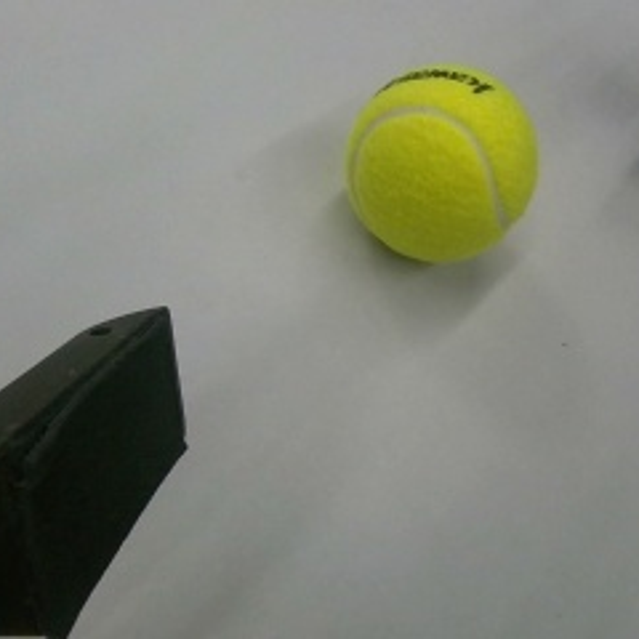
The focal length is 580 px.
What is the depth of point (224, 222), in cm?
20.4
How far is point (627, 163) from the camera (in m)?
0.297
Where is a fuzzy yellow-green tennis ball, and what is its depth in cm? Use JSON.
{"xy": [443, 163], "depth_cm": 17.3}
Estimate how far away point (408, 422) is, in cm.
19.1
